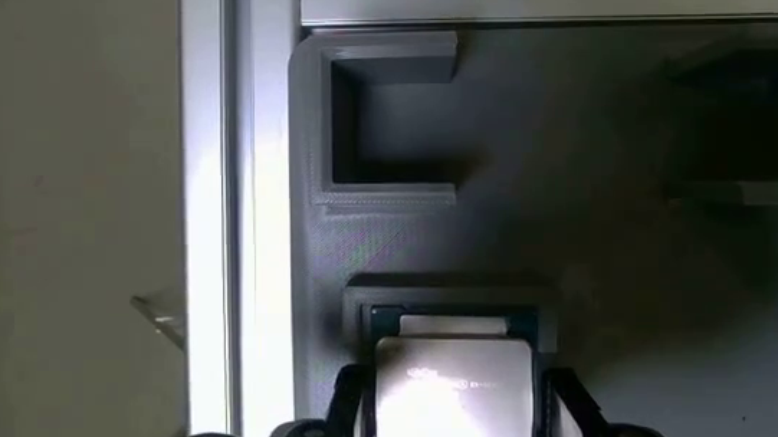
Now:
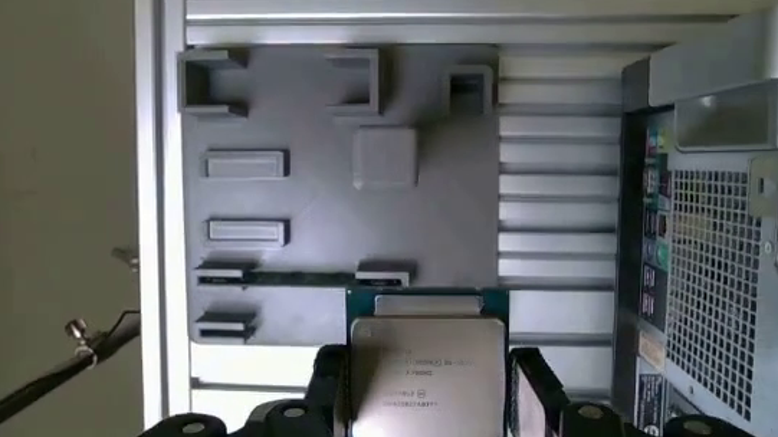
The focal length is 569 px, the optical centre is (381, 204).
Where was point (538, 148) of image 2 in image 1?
out of view
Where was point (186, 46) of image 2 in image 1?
[297, 26]
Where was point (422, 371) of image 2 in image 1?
moved
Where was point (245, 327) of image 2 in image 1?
out of view
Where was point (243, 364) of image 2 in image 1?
out of view
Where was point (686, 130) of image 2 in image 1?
out of view
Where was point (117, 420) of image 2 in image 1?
out of view
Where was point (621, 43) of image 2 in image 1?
out of view
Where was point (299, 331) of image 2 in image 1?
out of view
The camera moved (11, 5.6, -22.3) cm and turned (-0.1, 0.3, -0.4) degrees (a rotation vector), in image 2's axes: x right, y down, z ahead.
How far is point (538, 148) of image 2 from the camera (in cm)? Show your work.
Match in image 1: out of view, so can't triangulate
Depth ≈ 37.9 cm
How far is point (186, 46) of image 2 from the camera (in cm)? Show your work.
Match in image 1: (297, 26)
Lens distortion: small
Without the rotation = (297, 26) rotated by (0.1, -0.3, 0.4) degrees = (295, 24)
Disparity in x = 295 − 186 = 109 px
Pixels from centre = 295 − 381 = -86 px
Depth = (focal length × move right − pixels from centre × move ahead) / disparity = (569 × 11 − (-86) × (-22.3)) / 109 = (6259 − 1917.8) / 109 = 4341.2 / 109 = 39.8 cm
